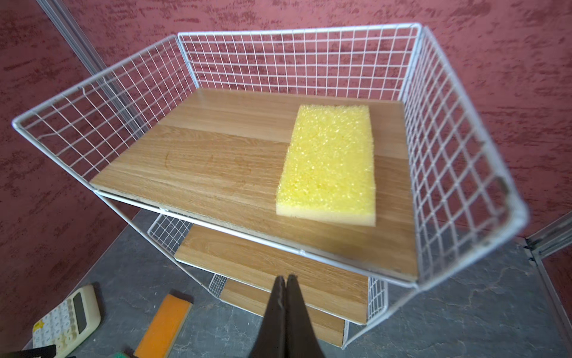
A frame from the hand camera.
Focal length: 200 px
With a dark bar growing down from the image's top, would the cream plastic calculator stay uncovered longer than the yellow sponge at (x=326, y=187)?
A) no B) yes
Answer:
B
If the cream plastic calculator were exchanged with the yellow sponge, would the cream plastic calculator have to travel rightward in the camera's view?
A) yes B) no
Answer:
A
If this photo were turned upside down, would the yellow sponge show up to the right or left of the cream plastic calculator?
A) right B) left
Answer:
B
